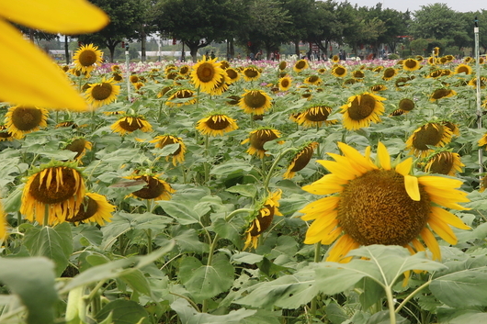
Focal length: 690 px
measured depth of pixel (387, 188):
0.891 metres
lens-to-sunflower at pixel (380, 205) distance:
0.887 metres
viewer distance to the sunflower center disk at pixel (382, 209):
0.886 metres
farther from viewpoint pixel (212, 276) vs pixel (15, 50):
Pixel (212, 276)
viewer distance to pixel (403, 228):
0.882 metres
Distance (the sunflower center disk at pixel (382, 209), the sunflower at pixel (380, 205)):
0.006 metres
